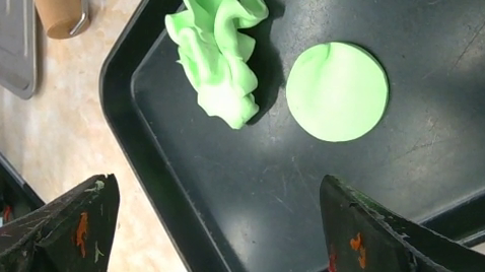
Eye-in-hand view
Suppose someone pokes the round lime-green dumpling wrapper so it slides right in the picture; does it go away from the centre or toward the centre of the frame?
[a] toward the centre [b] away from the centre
[b]

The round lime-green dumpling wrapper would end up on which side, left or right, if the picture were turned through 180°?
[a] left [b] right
[a]

